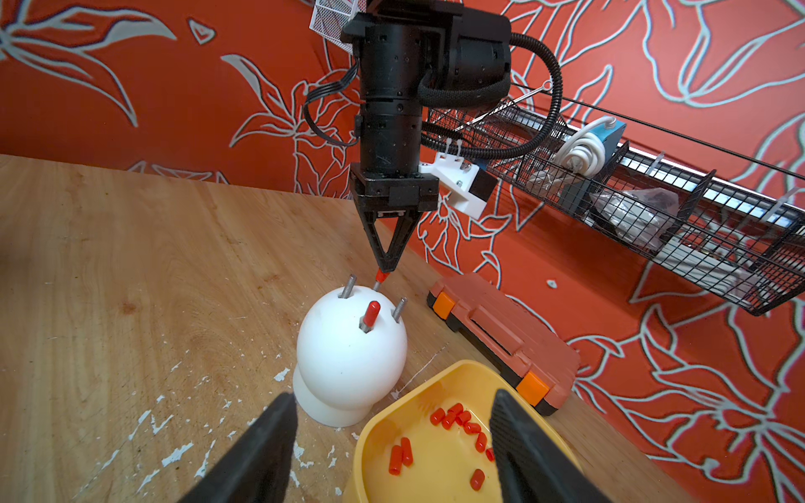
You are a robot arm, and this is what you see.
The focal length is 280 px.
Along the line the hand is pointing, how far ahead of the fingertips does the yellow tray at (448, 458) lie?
12.1 centimeters
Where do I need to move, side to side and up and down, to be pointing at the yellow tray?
right: 6.0 centimeters / down: 25.2 centimeters
